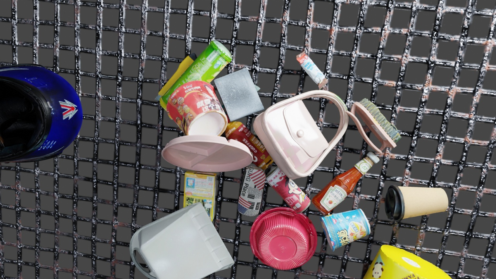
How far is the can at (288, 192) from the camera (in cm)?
96.5
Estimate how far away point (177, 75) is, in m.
0.956
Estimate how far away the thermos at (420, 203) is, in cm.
91.8
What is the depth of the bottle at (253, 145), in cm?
95.1
